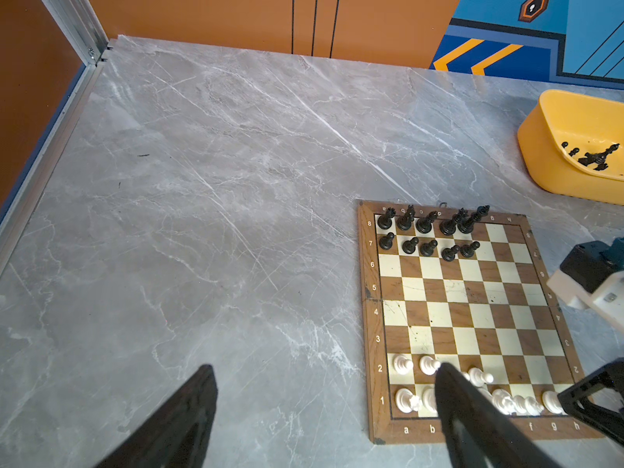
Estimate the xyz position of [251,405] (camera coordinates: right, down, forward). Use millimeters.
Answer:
(-56, 150, 253)

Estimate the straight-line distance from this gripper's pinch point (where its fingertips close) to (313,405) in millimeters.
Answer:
192

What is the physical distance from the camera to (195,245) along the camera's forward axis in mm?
314

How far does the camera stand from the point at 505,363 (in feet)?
0.880

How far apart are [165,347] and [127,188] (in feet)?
0.627

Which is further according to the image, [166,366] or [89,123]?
[89,123]

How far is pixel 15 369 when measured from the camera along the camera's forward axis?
0.254 m

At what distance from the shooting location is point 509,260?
32.0 centimetres

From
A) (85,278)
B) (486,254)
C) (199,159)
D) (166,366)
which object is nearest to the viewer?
(166,366)

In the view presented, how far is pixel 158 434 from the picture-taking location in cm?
6.7

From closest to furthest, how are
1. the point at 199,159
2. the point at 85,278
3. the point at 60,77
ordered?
1. the point at 85,278
2. the point at 199,159
3. the point at 60,77

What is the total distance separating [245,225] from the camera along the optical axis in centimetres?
32.9

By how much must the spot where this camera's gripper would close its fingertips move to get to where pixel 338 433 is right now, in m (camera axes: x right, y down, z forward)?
(0.020, 0.125, 0.154)

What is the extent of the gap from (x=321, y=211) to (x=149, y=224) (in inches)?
8.08

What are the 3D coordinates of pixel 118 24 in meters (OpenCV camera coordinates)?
(-0.329, -0.335, 0.462)

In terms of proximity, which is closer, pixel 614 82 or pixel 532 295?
pixel 532 295

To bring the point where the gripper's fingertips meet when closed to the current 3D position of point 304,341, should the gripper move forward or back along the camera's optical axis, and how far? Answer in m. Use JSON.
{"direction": "forward", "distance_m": 0.185}

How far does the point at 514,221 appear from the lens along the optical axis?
347 millimetres

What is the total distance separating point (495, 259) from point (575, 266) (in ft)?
0.376

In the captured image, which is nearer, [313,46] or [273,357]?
[273,357]

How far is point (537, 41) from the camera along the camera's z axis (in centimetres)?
47.0

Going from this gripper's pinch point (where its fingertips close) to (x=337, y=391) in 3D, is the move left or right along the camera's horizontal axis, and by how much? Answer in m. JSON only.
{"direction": "right", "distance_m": 0.021}

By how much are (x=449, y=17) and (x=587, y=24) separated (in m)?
0.267

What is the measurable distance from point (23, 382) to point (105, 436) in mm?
89

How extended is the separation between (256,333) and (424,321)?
0.590ft

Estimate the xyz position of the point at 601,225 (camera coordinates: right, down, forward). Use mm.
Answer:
(447, -13, 377)

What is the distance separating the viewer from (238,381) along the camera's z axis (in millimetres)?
261
